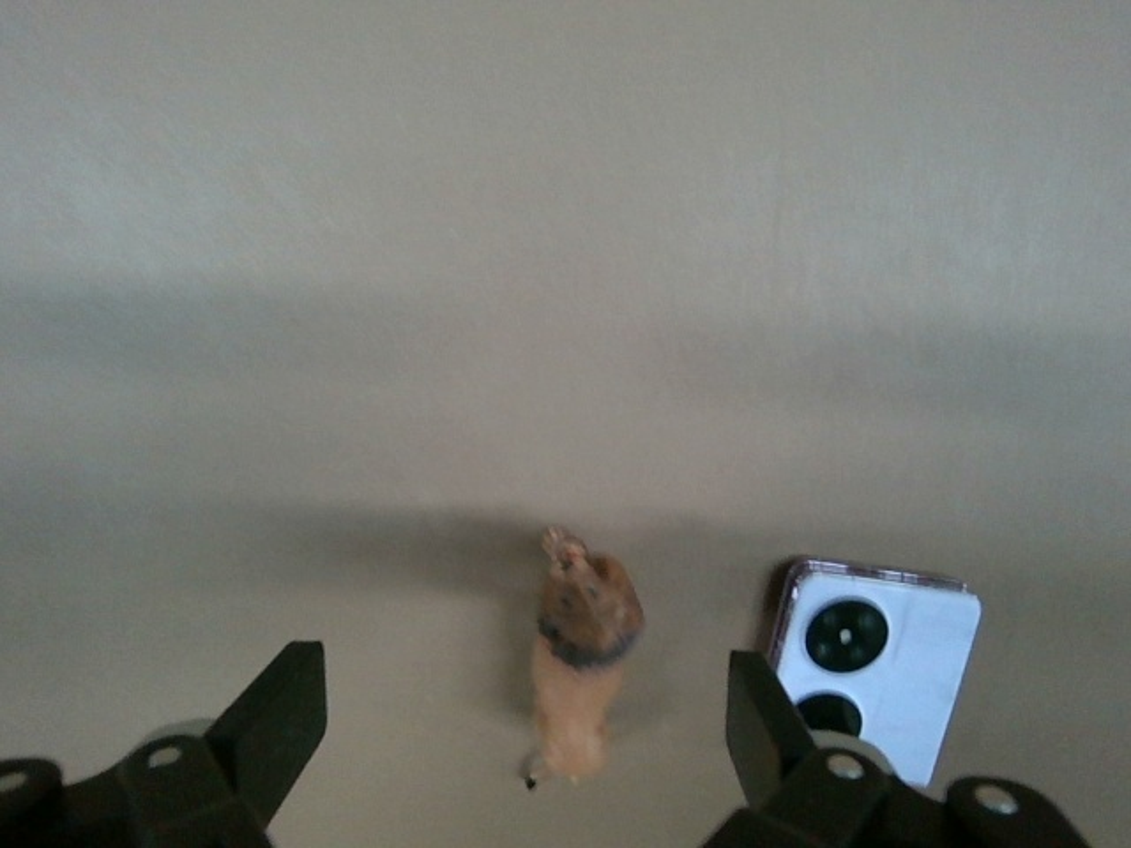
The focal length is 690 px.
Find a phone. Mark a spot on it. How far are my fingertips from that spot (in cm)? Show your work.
Where the fingertips would meet: pixel (528, 690), depth ≈ 16.4 cm
Phone: pixel (870, 643), depth ≈ 26.1 cm
Forward = object depth - fingertip depth = 26.1 - 16.4 = 9.7 cm
Right of the fingertips ≈ 12.5 cm
Down from the fingertips ≈ 1.9 cm
Distance = √(forward² + right² + down²) = √(9.7² + 12.5² + 1.9²) = 15.9 cm
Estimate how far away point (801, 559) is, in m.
0.265
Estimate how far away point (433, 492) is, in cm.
25.8
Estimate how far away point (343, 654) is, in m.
0.272
